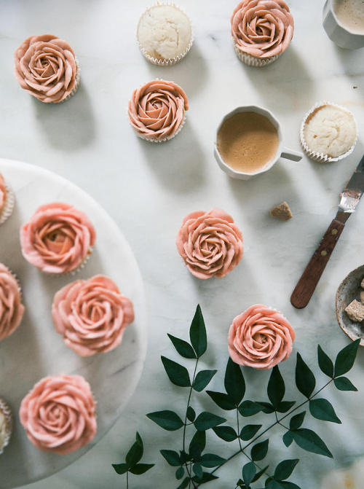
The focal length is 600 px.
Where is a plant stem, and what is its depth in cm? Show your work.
Pixel: (271, 426)
Edges: (210, 473), (333, 380)
Size in pixels = √((333 − 210)² + (473 − 380)²) = 154 px
Physical size ≈ 17.3 cm
Distance from the camera = focal length × physical size ÷ size in pixels = 600 × 17.3 ÷ 154 = 67.4 cm
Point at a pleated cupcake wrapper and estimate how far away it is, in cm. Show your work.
Pixel: (322, 155)
Edges: (319, 102), (325, 162)
Size in pixels = √((325 − 319)² + (162 − 102)²) = 60 px
Physical size ≈ 7.1 cm
Distance from the camera = focal length × physical size ÷ size in pixels = 600 × 7.1 ÷ 60 = 71.0 cm
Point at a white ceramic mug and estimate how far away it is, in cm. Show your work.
Pixel: (269, 163)
Edges: (214, 154), (282, 139)
Size in pixels = √((282 − 214)² + (154 − 139)²) = 70 px
Physical size ≈ 7.8 cm
Distance from the camera = focal length × physical size ÷ size in pixels = 600 × 7.8 ÷ 70 = 66.9 cm
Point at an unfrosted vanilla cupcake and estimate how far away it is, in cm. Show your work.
Pixel: (328, 132)
Edges: (323, 162), (333, 103)
Size in pixels = √((333 − 323)² + (162 − 103)²) = 60 px
Physical size ≈ 6.8 cm
Distance from the camera = focal length × physical size ÷ size in pixels = 600 × 6.8 ÷ 60 = 68.0 cm
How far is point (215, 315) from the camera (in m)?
0.714
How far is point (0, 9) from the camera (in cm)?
71.6
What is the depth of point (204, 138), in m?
0.722
